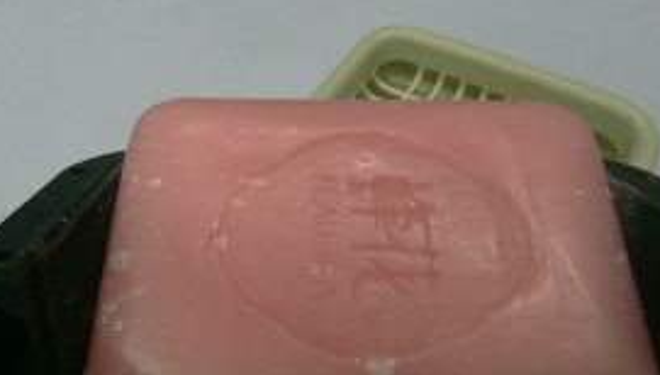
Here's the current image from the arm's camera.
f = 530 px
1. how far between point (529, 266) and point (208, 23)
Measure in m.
Around 0.26 m, point to point.
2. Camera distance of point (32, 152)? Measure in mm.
I'd estimate 245 mm.
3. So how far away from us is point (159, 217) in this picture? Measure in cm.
I'd estimate 7 cm.
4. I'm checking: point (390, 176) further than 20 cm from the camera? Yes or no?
No.
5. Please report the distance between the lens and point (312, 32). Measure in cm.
Around 28 cm.
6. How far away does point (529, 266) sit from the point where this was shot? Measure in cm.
I'd say 7 cm.
